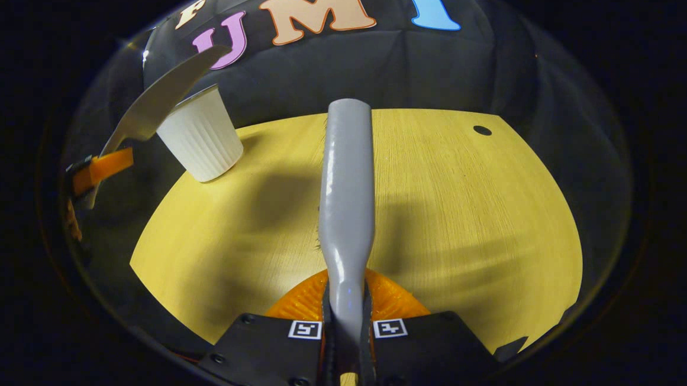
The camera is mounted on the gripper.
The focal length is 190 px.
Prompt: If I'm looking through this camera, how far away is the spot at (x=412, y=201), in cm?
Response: 23 cm.

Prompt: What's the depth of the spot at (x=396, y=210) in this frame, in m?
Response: It's 0.22 m away.

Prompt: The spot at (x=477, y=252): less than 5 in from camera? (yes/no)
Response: no

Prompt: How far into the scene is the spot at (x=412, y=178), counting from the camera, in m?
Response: It's roughly 0.26 m from the lens.

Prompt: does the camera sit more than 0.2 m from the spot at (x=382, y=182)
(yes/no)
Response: yes

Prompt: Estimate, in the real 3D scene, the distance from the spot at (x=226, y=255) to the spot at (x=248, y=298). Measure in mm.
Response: 77 mm or so.

